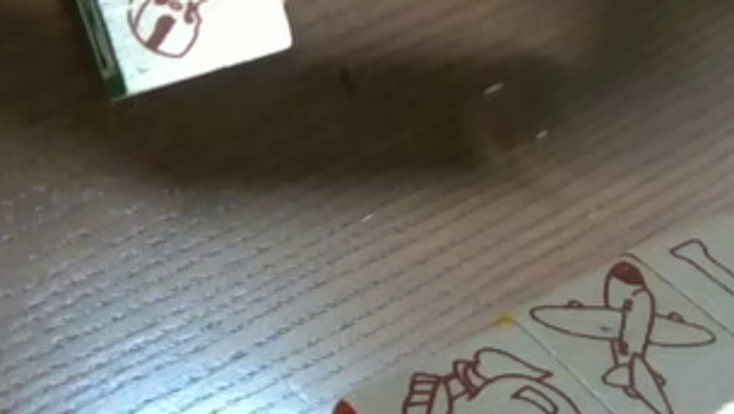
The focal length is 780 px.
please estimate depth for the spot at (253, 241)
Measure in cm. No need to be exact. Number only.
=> 17
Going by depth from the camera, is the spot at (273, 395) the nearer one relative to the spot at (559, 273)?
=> yes
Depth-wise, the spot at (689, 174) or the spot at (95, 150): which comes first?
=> spot at (95, 150)
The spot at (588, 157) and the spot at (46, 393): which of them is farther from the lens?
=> spot at (588, 157)
